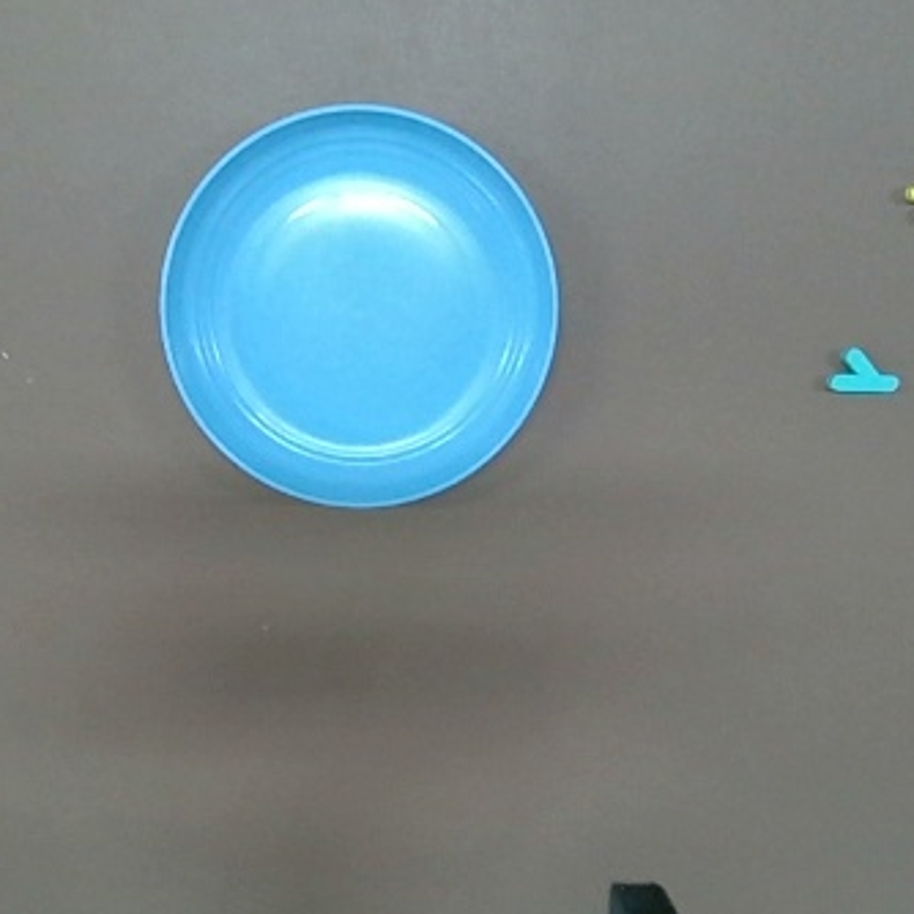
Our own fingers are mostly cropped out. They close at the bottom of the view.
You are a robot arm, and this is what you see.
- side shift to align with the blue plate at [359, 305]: right: 6 mm
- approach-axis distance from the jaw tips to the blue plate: 390 mm
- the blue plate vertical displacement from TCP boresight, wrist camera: up: 132 mm
